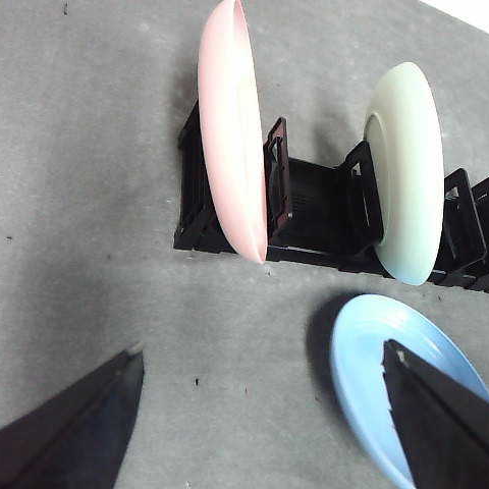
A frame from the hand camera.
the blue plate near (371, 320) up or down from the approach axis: down
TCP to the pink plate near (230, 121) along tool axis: 18.4 cm
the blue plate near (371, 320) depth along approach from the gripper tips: 29.1 cm
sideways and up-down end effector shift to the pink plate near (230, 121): left by 2.1 cm; up by 4.3 cm
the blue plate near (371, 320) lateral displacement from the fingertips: right by 10.3 cm
